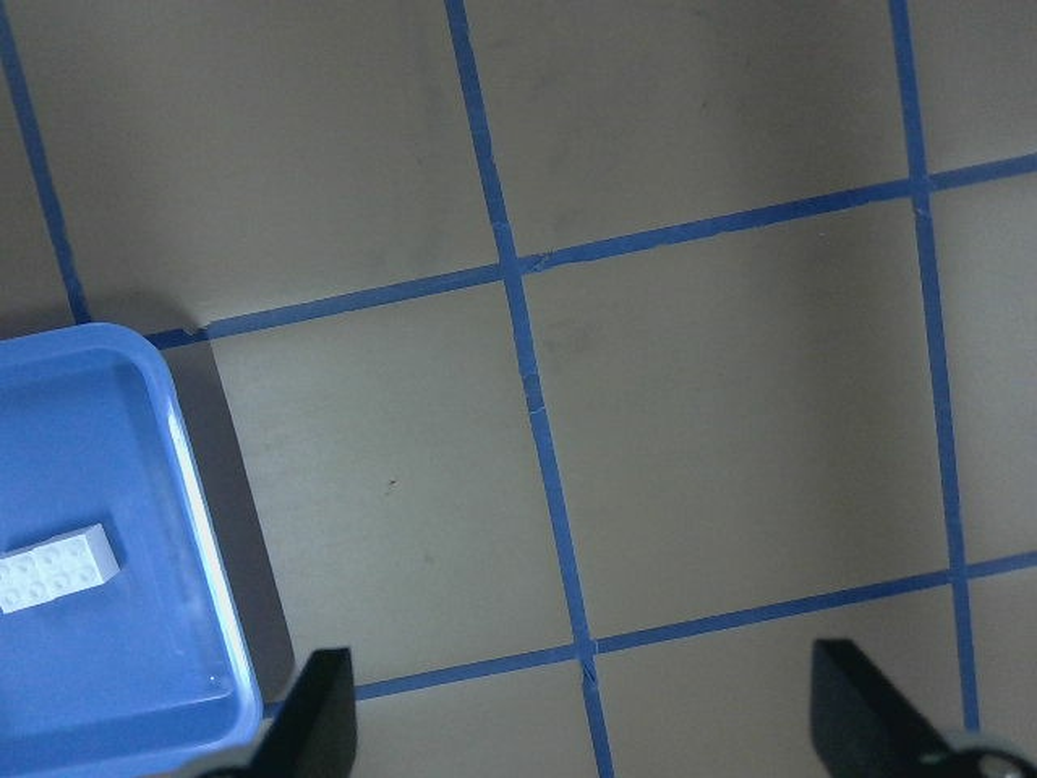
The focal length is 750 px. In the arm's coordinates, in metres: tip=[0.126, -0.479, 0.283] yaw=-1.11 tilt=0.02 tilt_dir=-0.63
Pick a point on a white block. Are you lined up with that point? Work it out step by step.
White block: pixel (70, 563)
Where the gripper would land: (535, 437)
Error right in the image ≈ -0.269 m
Error up in the image ≈ -0.063 m
Image right, in the arm's axes = (cos(yaw), sin(yaw)) = (cos(-1.11), sin(-1.11)) = (0.445, -0.896)
Image up, in the arm's axes = (-sin(yaw), cos(yaw)) = (0.896, 0.445)
Move = error right × image right + error up × image up = -0.269 × (0.445, -0.896) + (-0.063) × (0.896, 0.445) = (-0.176, 0.213) m
New position = tip + move = (0.126, -0.479) + (-0.176, 0.213) = (-0.050, -0.266) m
Length of the move = √((-0.176)² + 0.213²) = 0.276 m
Lined up (within 0.02 m)? 0.276 ≥ 0.02, so no
